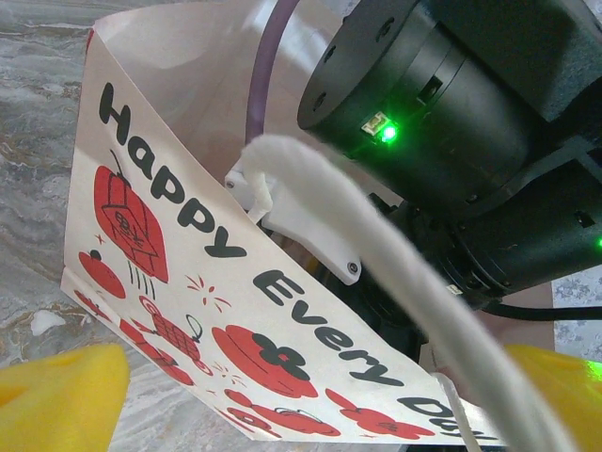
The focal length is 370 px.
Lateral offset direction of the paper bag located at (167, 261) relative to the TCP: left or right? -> left
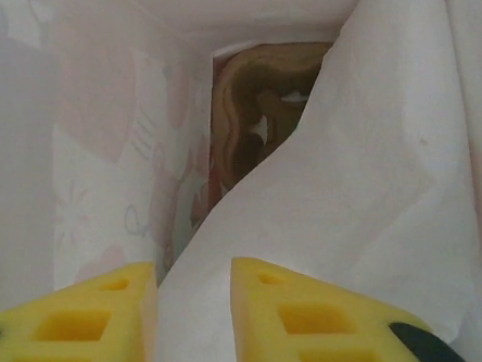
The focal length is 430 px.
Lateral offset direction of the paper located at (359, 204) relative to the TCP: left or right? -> right
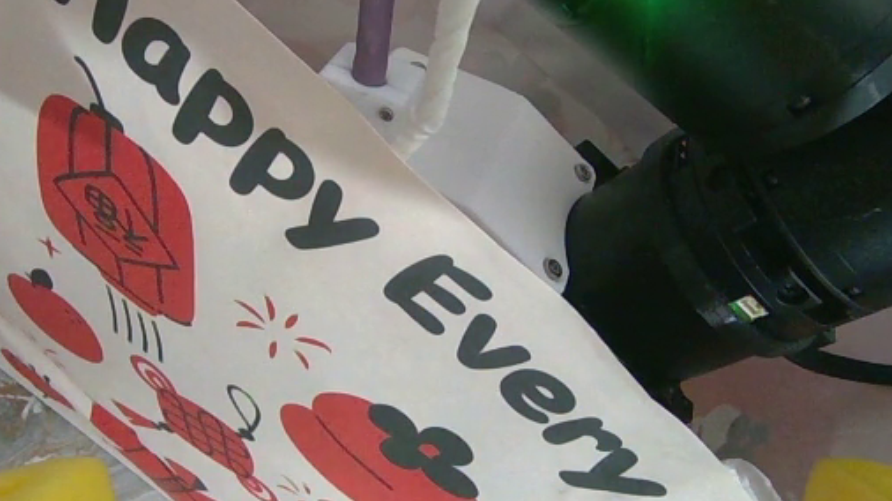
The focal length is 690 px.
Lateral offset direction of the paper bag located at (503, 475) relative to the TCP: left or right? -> right
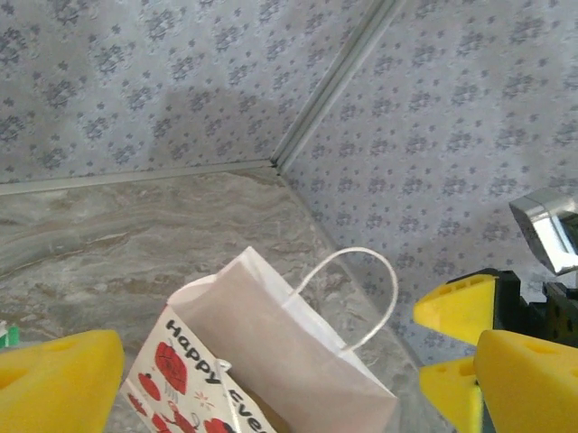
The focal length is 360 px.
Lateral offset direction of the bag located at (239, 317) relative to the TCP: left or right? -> left
